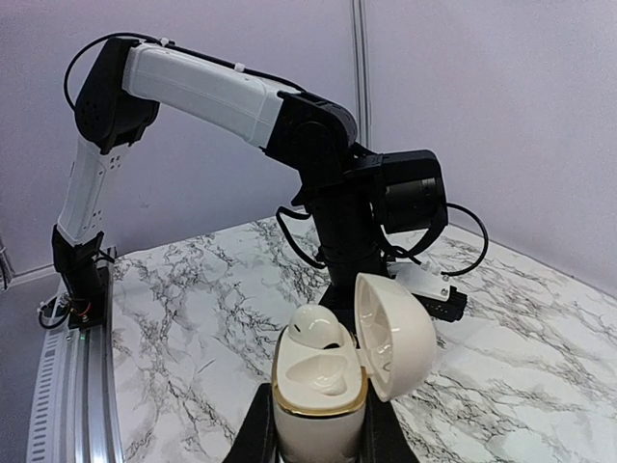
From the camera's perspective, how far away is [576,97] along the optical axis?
402 mm

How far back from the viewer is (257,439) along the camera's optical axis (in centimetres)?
6.8

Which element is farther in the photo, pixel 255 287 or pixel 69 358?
pixel 255 287

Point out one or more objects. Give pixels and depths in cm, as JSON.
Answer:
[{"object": "white case", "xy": [318, 387], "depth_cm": 7.1}]

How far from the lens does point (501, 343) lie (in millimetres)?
354

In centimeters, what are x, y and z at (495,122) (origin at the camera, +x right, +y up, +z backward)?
(39.9, 21.8, -57.6)

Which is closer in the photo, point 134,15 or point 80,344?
point 80,344

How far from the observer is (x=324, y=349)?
8.6 cm

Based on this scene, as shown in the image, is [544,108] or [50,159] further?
[50,159]

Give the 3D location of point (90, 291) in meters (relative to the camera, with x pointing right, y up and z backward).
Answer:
(-0.362, -0.107, -0.487)

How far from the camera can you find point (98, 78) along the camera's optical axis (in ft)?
0.94

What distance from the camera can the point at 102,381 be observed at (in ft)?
1.11

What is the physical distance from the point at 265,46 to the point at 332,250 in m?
0.66

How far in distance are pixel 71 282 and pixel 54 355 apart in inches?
5.36

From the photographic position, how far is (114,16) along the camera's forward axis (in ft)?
1.80

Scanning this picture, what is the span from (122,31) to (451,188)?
0.84 meters

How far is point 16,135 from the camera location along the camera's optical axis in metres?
0.52

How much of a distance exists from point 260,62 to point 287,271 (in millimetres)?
529
